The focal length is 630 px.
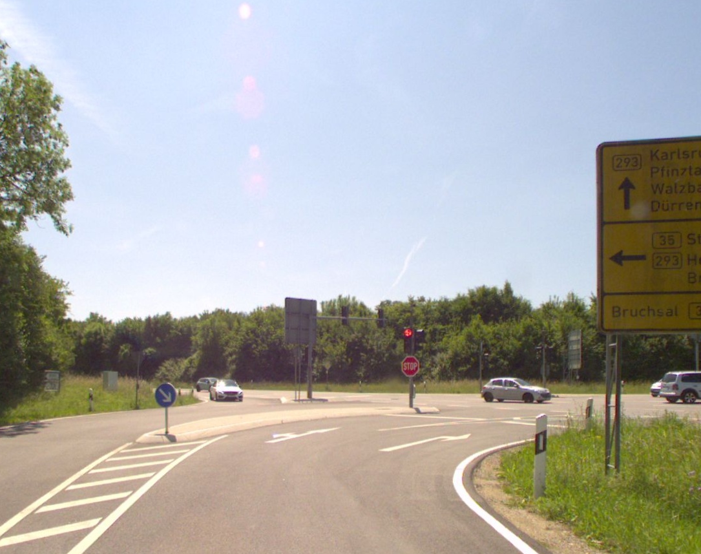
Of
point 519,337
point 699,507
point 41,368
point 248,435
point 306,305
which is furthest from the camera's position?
point 519,337

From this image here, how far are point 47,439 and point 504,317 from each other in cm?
7209

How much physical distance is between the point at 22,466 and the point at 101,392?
23.1 meters

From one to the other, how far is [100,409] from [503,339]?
5284 cm

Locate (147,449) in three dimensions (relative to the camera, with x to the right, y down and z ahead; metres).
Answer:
(-4.20, 3.48, 12.11)

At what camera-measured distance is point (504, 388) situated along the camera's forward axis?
1468 inches

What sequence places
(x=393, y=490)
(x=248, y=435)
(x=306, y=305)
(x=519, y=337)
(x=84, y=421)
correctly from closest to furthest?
(x=393, y=490), (x=248, y=435), (x=84, y=421), (x=306, y=305), (x=519, y=337)

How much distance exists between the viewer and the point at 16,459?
33.9 feet

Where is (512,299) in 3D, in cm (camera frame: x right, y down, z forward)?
(1893, 308, 7914)

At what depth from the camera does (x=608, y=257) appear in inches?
348

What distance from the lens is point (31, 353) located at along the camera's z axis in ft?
91.0

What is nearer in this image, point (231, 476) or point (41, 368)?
point (231, 476)

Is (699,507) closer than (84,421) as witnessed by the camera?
Yes

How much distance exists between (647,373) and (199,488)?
220 feet

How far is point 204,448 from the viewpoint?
479 inches

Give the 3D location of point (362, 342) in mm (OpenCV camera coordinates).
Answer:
(1108, 8090, 77650)

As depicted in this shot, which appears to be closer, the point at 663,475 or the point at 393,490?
the point at 393,490

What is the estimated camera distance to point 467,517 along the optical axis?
6.40 m

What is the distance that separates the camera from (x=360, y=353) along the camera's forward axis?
73.9m

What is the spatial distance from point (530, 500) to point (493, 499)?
414mm

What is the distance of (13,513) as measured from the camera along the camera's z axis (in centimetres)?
597

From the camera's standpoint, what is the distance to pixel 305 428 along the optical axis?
698 inches

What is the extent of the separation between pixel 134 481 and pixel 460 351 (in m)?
65.2
